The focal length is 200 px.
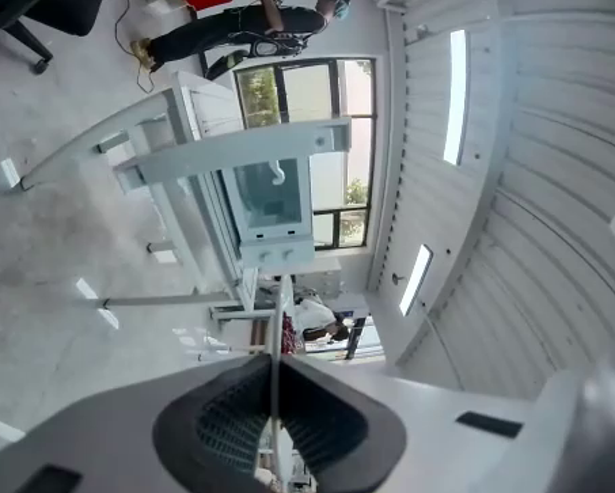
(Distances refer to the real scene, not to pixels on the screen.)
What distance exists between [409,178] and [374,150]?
70.3 cm

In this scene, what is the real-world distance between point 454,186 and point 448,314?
1.332 meters

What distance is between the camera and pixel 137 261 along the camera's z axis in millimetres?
832

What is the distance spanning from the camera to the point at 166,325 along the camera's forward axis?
0.979m

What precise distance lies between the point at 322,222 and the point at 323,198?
417mm

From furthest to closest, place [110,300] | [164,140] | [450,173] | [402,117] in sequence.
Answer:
1. [402,117]
2. [450,173]
3. [110,300]
4. [164,140]

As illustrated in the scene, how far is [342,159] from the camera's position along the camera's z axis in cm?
299.6

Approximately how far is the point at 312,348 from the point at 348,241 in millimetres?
3597

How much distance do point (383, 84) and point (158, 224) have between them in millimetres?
3040

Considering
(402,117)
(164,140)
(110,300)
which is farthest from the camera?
(402,117)

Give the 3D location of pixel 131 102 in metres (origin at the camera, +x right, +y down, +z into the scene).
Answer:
(-0.980, -0.871, 0.783)

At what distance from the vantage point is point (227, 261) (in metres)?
0.512

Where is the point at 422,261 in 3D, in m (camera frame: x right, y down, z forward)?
(1.198, 0.145, 2.035)

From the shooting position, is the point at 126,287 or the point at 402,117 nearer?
the point at 126,287

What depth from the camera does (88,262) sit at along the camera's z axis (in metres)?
0.532

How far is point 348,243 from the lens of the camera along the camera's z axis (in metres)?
3.831

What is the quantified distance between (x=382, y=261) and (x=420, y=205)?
1.533 m

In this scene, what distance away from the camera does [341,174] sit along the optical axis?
3117 millimetres

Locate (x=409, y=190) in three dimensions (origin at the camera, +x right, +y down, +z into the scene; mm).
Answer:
(1416, -766, 2725)

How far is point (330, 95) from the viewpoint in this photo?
2.499 metres

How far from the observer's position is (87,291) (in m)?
0.504

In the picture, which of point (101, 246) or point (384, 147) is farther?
point (384, 147)

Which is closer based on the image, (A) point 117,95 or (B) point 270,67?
(A) point 117,95
